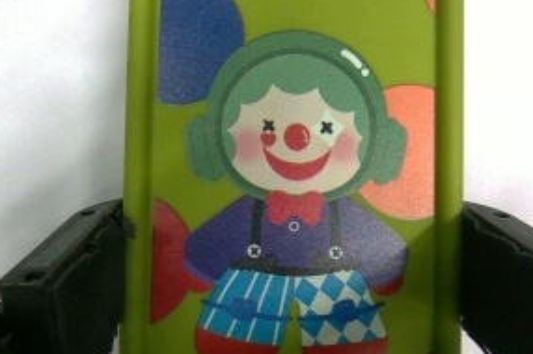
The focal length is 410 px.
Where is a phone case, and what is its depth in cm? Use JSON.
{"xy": [291, 328], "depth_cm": 8.3}
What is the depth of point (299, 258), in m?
0.083
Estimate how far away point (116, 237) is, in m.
0.079
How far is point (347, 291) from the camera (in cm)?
8.2
